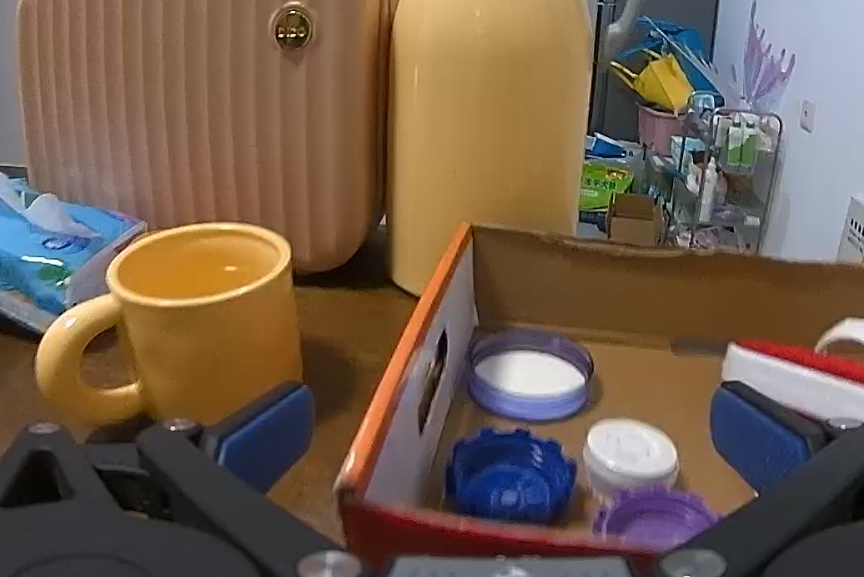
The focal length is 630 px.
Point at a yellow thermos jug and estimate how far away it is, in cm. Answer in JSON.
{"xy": [488, 68], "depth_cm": 37.3}
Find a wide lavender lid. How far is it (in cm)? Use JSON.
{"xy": [529, 374], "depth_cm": 34.0}
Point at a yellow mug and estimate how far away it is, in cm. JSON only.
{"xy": [206, 324], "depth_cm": 24.8}
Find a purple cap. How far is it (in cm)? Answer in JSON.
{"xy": [650, 512], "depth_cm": 23.0}
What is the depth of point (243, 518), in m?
0.066
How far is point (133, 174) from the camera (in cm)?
39.6
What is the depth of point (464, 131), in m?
0.387
